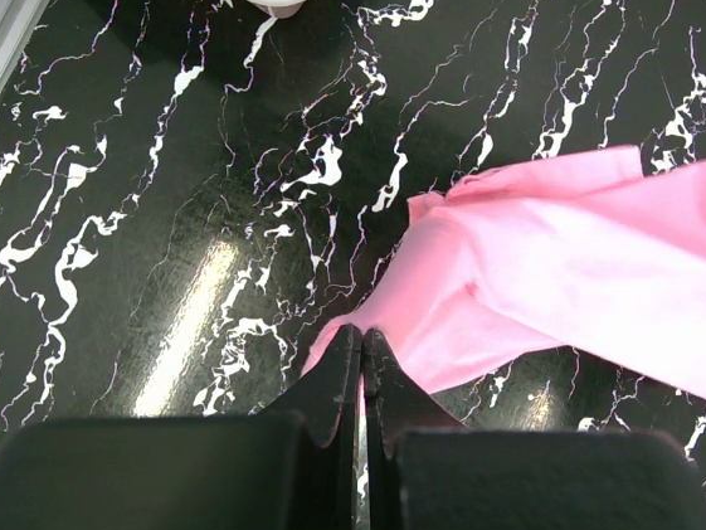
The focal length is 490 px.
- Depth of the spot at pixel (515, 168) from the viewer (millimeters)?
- The spot at pixel (515, 168) sits about 389mm away.
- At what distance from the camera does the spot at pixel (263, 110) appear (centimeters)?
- Estimated at 38.6cm.
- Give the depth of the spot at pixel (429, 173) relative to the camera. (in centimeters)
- The spot at pixel (429, 173) sits about 39.7cm away.
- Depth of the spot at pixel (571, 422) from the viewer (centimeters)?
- It's roughly 40.6cm from the lens.
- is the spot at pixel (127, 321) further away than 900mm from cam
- nope
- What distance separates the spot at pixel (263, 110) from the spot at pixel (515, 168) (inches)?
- 8.0in or so.
